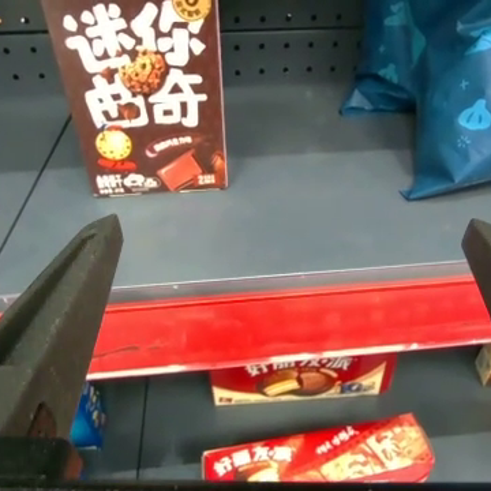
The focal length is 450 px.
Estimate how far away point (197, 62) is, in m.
0.273
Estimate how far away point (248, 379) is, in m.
0.630
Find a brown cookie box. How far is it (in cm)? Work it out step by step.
Location: (150, 94)
Edge pixels: (67, 98), (221, 90)
Span in the image = √((221 - 67)² + (98 - 90)²) = 154 px
Real span ≈ 9.4 cm
Distance = focal length · real span / span in the image = 450 · 9.4 / 154 = 27.5 cm
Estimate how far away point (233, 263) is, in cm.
25.4
